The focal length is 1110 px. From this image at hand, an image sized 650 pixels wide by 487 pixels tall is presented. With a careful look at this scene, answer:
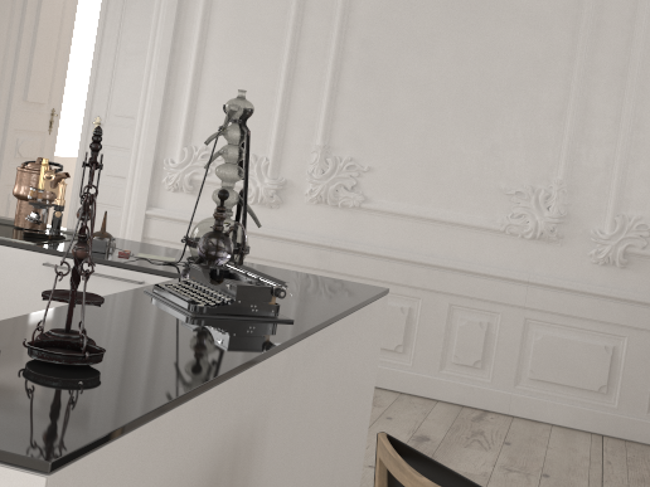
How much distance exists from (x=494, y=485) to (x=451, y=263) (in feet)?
5.55

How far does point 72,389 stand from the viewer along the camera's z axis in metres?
2.11

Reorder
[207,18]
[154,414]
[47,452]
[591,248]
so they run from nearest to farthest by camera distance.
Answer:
[47,452], [154,414], [591,248], [207,18]

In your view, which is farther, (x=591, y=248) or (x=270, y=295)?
(x=591, y=248)

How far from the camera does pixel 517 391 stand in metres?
6.46

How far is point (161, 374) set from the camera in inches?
92.0

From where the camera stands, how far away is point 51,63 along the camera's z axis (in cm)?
812

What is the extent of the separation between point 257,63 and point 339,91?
0.54 m

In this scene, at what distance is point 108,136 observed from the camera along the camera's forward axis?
7.61 meters

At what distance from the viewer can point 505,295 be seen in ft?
21.1

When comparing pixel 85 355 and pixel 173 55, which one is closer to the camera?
pixel 85 355

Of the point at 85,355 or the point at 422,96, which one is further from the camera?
the point at 422,96

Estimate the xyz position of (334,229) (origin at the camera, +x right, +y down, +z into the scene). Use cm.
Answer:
(6, -9, 668)

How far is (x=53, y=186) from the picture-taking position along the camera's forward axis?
4.37 metres

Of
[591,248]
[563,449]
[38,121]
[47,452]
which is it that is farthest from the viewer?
[38,121]

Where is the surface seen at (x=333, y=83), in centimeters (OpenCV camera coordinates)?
(5, -96, 660)

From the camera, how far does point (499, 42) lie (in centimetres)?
637

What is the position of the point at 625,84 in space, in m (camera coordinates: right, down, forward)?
(1.69, -0.89, 6.21)

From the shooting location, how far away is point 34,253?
12.9 feet

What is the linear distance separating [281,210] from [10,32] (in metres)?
2.48

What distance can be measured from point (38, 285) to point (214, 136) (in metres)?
0.81

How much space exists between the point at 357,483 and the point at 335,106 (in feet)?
9.56

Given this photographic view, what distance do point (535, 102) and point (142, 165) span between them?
2429 mm
